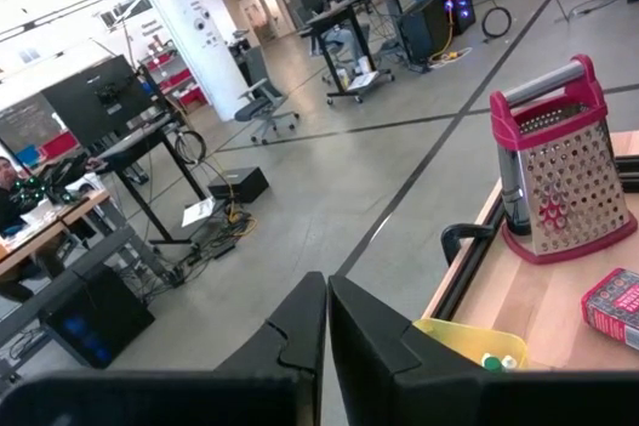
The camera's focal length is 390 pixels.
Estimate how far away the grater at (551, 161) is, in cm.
52.4
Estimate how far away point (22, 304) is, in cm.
240.9
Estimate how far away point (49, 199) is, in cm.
282.2
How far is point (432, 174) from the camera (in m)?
2.501
